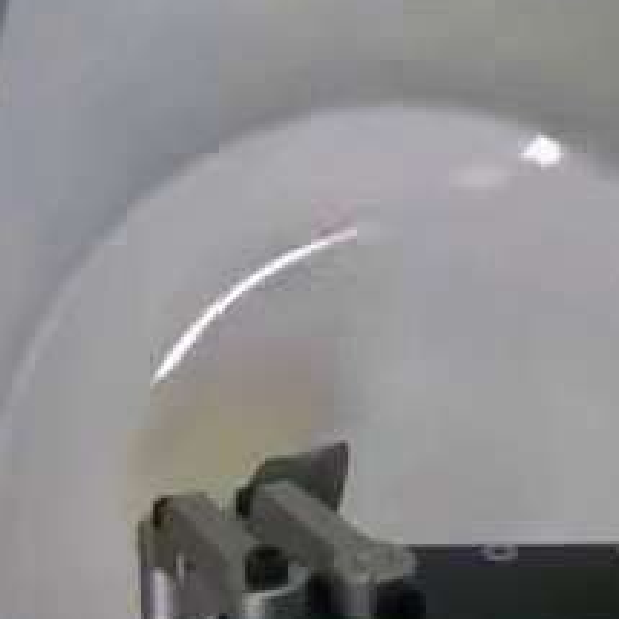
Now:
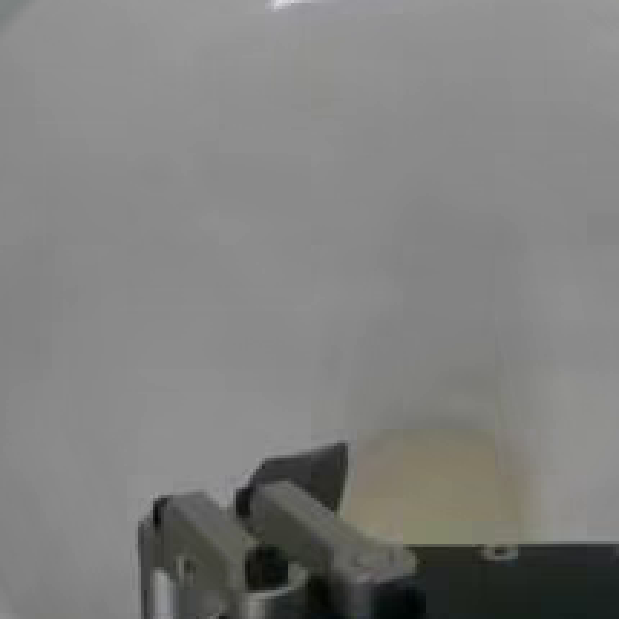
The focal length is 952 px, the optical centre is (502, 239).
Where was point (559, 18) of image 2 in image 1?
[578, 250]
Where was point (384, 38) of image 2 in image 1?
[423, 255]
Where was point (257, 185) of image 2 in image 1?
[300, 372]
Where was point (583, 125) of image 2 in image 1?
[590, 342]
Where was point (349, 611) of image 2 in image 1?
on the gripper
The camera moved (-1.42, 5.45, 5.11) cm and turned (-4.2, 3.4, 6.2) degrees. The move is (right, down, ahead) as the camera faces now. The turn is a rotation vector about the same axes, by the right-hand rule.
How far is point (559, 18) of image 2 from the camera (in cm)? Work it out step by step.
Same point in image 1: (578, 250)
Lens distortion: small
With the camera's turn undone = (578, 250) rotated by (4.2, -3.4, -6.2) degrees = (519, 175)
Disparity in y = 175 - 18 = 157 px
Pixels from centre = 175 - 239 = -64 px
Depth = (focal length * move down - pixels from centre * move ahead) / disparity = (952 * 5.45 - (-64) * 5.11) / 157 = (5188.4 - (-327.04)) / 157 = 5515.44 / 157 = 35.1 cm
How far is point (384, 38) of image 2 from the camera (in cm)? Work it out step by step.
Same point in image 1: (423, 255)
Lens distortion: small
With the camera's turn undone = (423, 255) rotated by (4.2, -3.4, -6.2) degrees = (364, 197)
Disparity in y = 197 - 38 = 159 px
Pixels from centre = 197 - 239 = -42 px
Depth = (focal length * move down - pixels from centre * move ahead) / disparity = (952 * 5.45 - (-42) * 5.11) / 159 = (5188.4 - (-214.62)) / 159 = 5403.02 / 159 = 34.0 cm
